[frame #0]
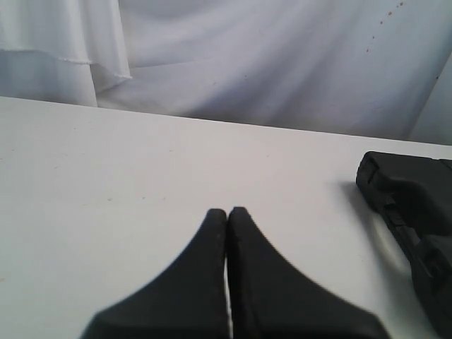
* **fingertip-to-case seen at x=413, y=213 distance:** 38.4 cm.
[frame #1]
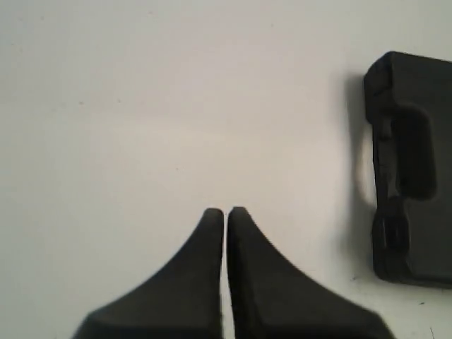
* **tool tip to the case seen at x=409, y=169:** 33.8 cm.
